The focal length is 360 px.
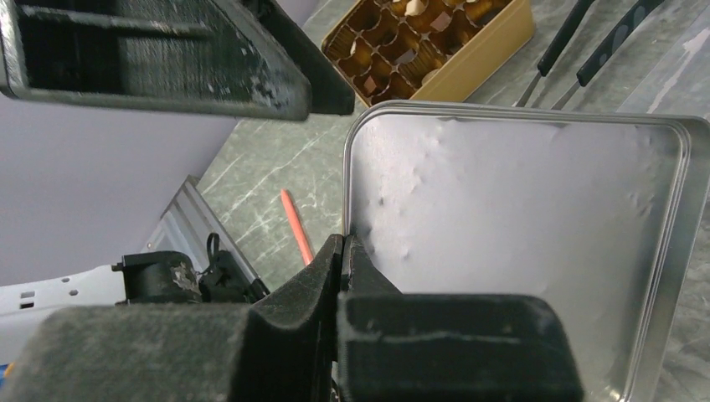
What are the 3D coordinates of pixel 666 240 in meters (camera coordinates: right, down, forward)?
(0.128, 0.017, 0.151)

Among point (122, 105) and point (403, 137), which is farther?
point (403, 137)

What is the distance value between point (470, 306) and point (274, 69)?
0.314ft

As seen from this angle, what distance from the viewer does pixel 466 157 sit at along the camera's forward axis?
0.502 feet

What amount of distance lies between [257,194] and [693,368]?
0.477m

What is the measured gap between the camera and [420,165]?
0.151m

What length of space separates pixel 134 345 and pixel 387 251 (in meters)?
0.127

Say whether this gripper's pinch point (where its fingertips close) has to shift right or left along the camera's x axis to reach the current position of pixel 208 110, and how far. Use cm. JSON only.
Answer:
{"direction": "left", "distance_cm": 4.2}

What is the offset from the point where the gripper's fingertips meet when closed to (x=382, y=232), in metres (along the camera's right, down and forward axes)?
(0.014, -0.005, 0.004)

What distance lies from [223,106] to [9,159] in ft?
1.838

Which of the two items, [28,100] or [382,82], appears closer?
[28,100]

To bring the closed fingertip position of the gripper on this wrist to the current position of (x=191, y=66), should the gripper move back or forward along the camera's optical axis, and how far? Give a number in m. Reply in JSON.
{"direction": "back", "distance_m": 0.040}

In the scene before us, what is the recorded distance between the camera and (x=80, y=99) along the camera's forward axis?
10.7cm

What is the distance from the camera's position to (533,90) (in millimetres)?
344

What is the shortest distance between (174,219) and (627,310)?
63.9cm

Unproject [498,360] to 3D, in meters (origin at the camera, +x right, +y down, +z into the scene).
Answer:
(0.011, 0.013, 0.030)

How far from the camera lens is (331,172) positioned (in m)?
0.454

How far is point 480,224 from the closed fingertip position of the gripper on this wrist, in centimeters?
5.8

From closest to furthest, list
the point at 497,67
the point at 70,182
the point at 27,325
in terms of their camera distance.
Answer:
the point at 27,325, the point at 497,67, the point at 70,182

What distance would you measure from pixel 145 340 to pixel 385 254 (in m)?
0.127

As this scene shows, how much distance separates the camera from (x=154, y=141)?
1.887 feet

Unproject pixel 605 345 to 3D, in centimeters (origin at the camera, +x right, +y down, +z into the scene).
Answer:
(10.8, 6.5, 15.9)

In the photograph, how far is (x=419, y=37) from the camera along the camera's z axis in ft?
1.223

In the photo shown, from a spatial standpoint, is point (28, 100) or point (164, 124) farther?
point (164, 124)

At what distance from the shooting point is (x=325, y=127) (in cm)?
48.8

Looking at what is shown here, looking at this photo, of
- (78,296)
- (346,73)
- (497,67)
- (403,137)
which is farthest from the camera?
(346,73)

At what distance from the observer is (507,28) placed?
337 mm
